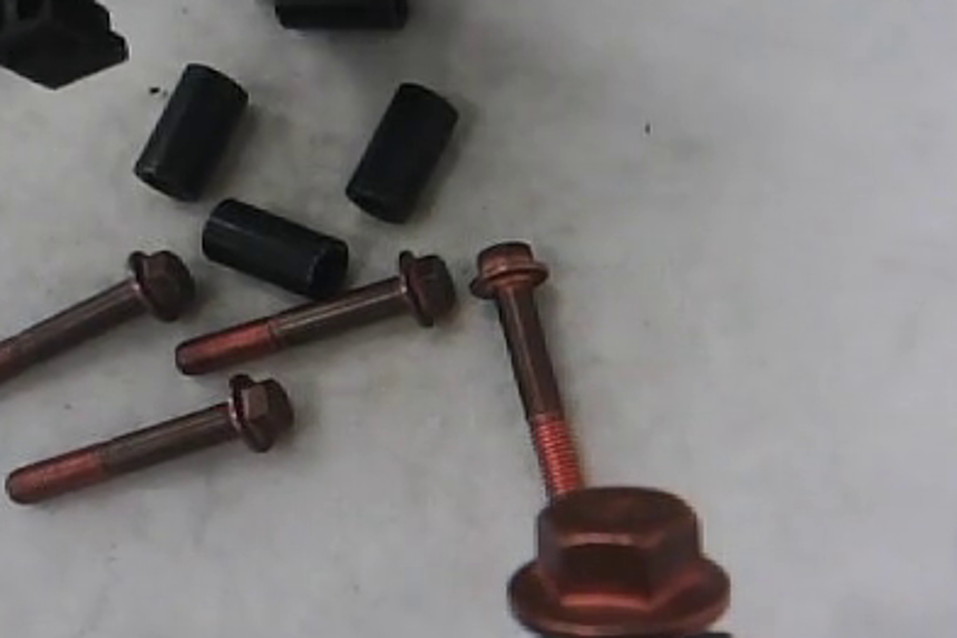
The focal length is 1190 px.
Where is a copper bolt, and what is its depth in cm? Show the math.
Pixel: (422, 290)
Edge pixels: (201, 336), (451, 282)
Size in pixels = √((451 - 201)² + (336 - 282)²) = 256 px
True size ≈ 6.8 cm
Distance = focal length · true size / size in pixels = 1190 · 6.8 / 256 = 31.6 cm
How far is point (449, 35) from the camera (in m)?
0.338
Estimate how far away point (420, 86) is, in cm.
31.6
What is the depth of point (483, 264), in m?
0.300
